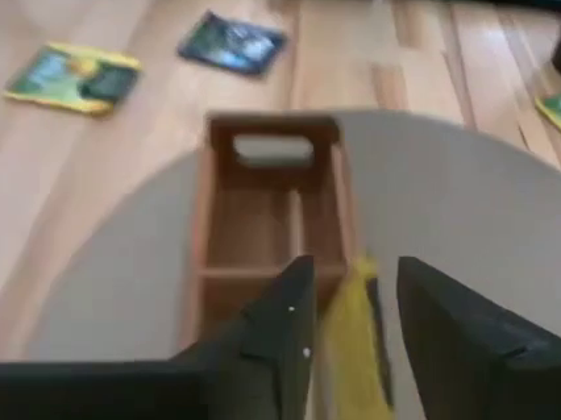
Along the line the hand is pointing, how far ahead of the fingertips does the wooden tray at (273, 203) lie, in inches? For the fingertips to be even with the wooden tray at (273, 203), the arm must advance 5.7 inches.
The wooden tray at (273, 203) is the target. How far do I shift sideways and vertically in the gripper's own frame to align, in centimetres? To center the wooden tray at (273, 203) on the tool axis, the gripper moves 3.9 centimetres left and 3.6 centimetres down.
